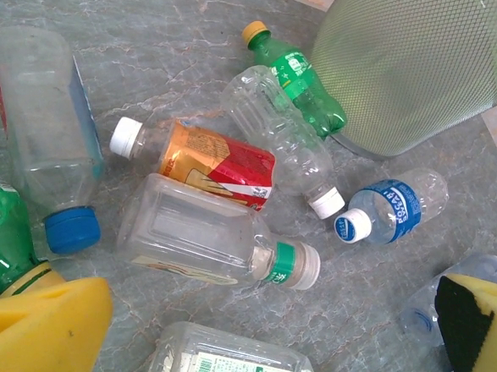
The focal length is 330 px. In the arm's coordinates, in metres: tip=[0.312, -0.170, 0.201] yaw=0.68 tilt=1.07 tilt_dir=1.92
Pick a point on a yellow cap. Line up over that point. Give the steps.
Yellow cap: at (256, 27)
Going straight down, the gripper lands at: (140, 335)
Gap right in the picture ≈ 0.061 m
Gap up in the picture ≈ 0.321 m
Picture right, in the arm's axes = (cos(yaw), sin(yaw)) = (cos(0.68), sin(0.68)) = (0.778, 0.629)
Picture up, in the arm's axes = (-sin(yaw), cos(yaw)) = (-0.629, 0.778)
Move = gap right * picture right + gap up * picture up = 0.061 * (0.778, 0.629) + 0.321 * (-0.629, 0.778) = (-0.154, 0.288) m
Goal = tip + move = (0.312, -0.170) + (-0.154, 0.288) = (0.158, 0.118) m
Length of the move = sqrt((-0.154)^2 + 0.288^2) = 0.327 m
Lined up before the move (within 0.02 m)? 0.327 >= 0.02, so no
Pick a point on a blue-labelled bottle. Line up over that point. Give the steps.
Blue-labelled bottle: at (388, 207)
Going straight down, the gripper lands at: (140, 335)
Gap right in the picture ≈ 0.204 m
Gap up in the picture ≈ 0.118 m
Picture right, in the arm's axes = (cos(yaw), sin(yaw)) = (cos(0.68), sin(0.68)) = (0.778, 0.629)
Picture up, in the arm's axes = (-sin(yaw), cos(yaw)) = (-0.629, 0.778)
Move = gap right * picture right + gap up * picture up = 0.204 * (0.778, 0.629) + 0.118 * (-0.629, 0.778) = (0.084, 0.220) m
Goal = tip + move = (0.312, -0.170) + (0.084, 0.220) = (0.396, 0.050) m
Length of the move = sqrt(0.084^2 + 0.220^2) = 0.235 m
Lined up before the move (within 0.02 m)? 0.235 >= 0.02, so no
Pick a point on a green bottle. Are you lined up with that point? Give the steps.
Green bottle: at (323, 112)
Going straight down, the gripper lands at: (140, 335)
Gap right in the picture ≈ 0.138 m
Gap up in the picture ≈ 0.217 m
Picture right, in the arm's axes = (cos(yaw), sin(yaw)) = (cos(0.68), sin(0.68)) = (0.778, 0.629)
Picture up, in the arm's axes = (-sin(yaw), cos(yaw)) = (-0.629, 0.778)
Move = gap right * picture right + gap up * picture up = 0.138 * (0.778, 0.629) + 0.217 * (-0.629, 0.778) = (-0.029, 0.256) m
Goal = tip + move = (0.312, -0.170) + (-0.029, 0.256) = (0.283, 0.086) m
Length of the move = sqrt((-0.029)^2 + 0.256^2) = 0.258 m
Lined up (within 0.02 m)? 0.258 >= 0.02, so no
